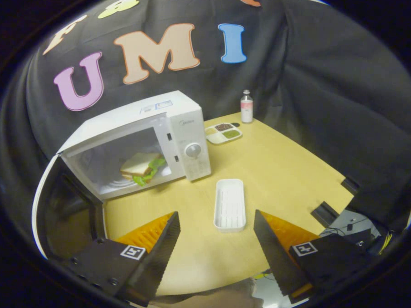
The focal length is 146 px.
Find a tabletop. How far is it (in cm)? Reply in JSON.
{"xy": [286, 169], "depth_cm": 45.0}
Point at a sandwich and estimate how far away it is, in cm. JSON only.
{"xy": [141, 167], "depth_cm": 39.9}
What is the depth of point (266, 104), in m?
0.90
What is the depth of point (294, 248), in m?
0.06
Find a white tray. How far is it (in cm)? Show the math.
Location: (230, 204)
Edges: (215, 205), (245, 205)
Size in the image = 245 - 215 = 30 px
Real size ~ 7.8 cm
Distance = focal length * real size / size in the image = 146 * 7.8 / 30 = 38.0 cm
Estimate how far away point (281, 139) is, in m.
0.59
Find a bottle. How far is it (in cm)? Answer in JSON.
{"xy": [246, 107], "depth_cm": 65.7}
